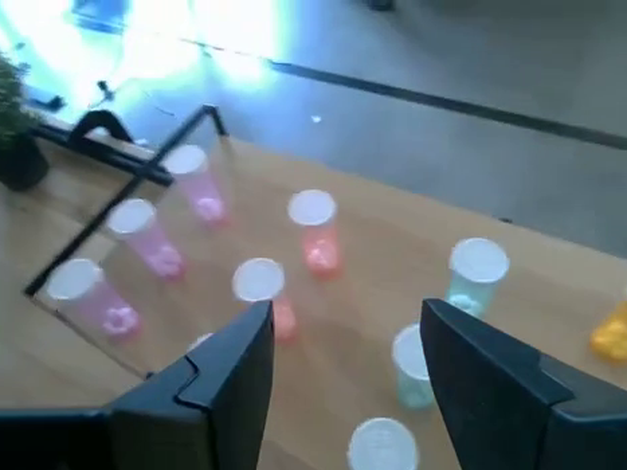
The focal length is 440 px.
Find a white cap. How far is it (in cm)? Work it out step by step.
Location: (383, 450)
Endpoints: (348, 450), (416, 450)
Apparent span = 416 − 348 = 68 px
Physical span ≈ 2.7 cm
Distance from the camera = focal length × physical span ÷ apparent span = 440 × 2.7 ÷ 68 = 17.5 cm
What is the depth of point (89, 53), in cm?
252.1
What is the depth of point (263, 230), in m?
0.327
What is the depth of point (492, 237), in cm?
29.7
